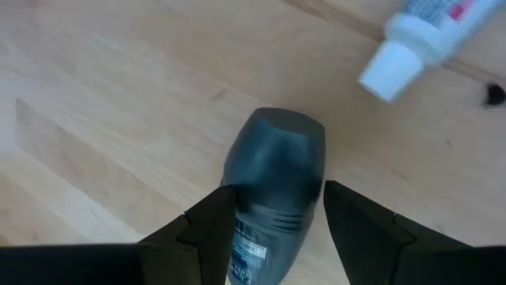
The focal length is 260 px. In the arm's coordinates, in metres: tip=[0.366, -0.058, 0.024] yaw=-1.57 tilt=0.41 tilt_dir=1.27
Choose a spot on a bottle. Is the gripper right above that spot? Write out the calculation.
Bottle: at (272, 171)
Where the gripper would land: (278, 189)
Offset right in the image ≈ 0.000 m
Offset up in the image ≈ 0.011 m
Image right, in the arm's axes = (cos(yaw), sin(yaw)) = (cos(-1.57), sin(-1.57)) = (0.001, -1.000)
Image up, in the arm's axes = (-sin(yaw), cos(yaw)) = (1.000, 0.001)
Move = offset right · image right + offset up · image up = 0.000 · (0.001, -1.000) + 0.011 · (1.000, 0.001) = (0.011, 0.000) m
Target = tip + move = (0.366, -0.058) + (0.011, 0.000) = (0.377, -0.058) m
Length of the move = √(0.011² + 0.000²) = 0.011 m
Lined up (within 0.02 m)? 0.011 < 0.02, so yes
